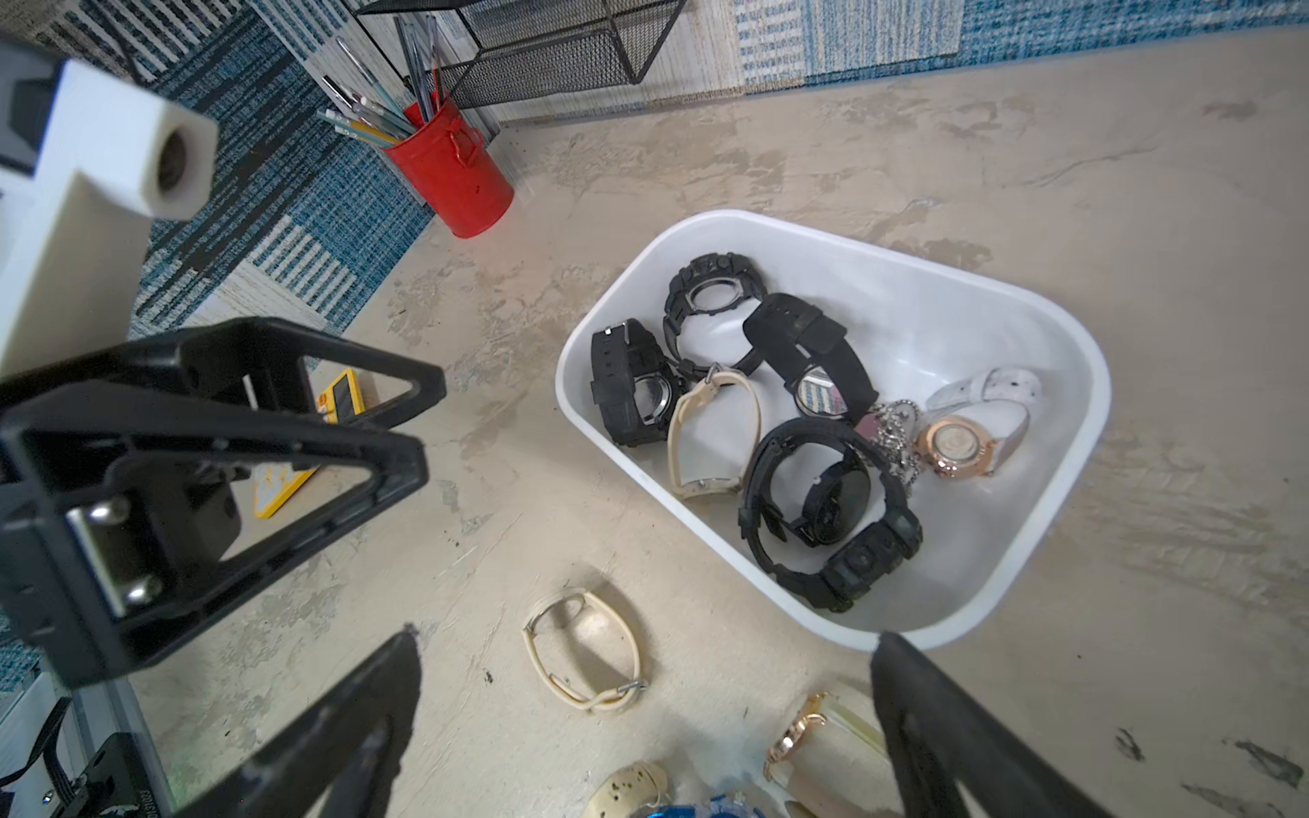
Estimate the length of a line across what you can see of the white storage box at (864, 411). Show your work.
Actual size: about 25.6 cm
Edge pixels: (655, 238), (1032, 550)
Apparent size = sqrt((1032 - 655)^2 + (550 - 238)^2) = 489 px
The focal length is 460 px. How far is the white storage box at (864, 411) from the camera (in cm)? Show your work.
Distance = focal length * actual size / apparent size = 460 * 25.6 / 489 = 24.1 cm
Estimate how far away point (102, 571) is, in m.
0.11
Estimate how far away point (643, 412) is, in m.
0.31
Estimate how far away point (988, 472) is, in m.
0.22
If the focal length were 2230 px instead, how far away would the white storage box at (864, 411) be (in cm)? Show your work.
Distance = focal length * actual size / apparent size = 2230 * 25.6 / 489 = 116.7 cm
